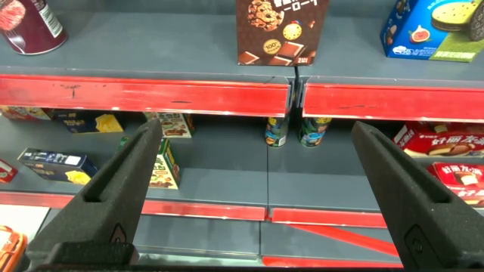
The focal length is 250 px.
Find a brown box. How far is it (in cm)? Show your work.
Location: (280, 23)
Opposite edges: (237, 32), (321, 32)
Size in the image = 321 - 237 = 84 px
True size ≈ 9.4 cm
Depth = focal length · true size / size in the image = 250 · 9.4 / 84 = 28.0 cm
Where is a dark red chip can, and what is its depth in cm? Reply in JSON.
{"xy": [32, 30], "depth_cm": 29.7}
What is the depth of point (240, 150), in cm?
64.6
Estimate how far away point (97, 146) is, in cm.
69.9
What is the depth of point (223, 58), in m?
0.310
